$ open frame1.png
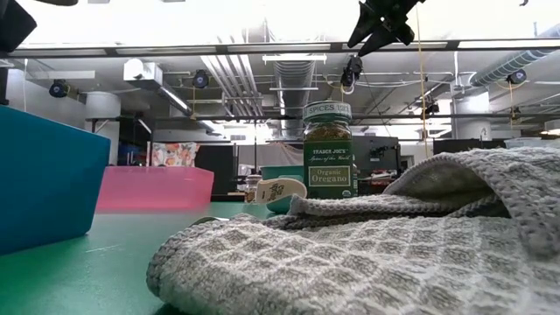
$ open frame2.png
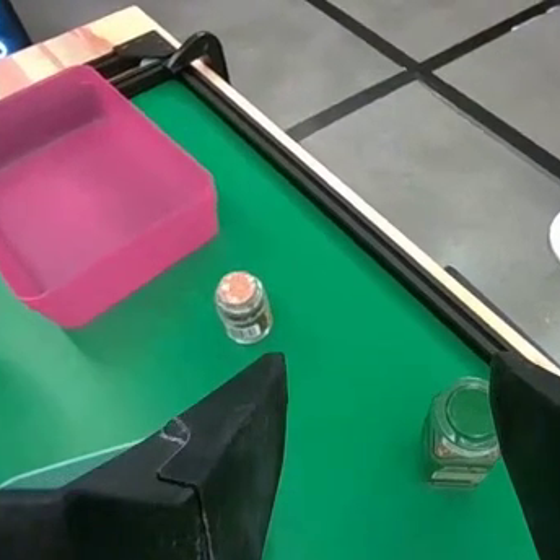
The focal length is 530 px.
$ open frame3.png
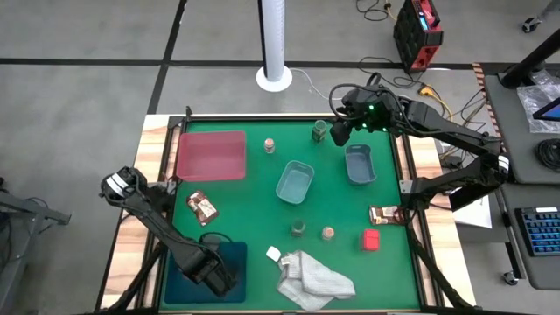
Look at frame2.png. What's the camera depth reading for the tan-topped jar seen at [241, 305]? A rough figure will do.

The depth is 16 in.

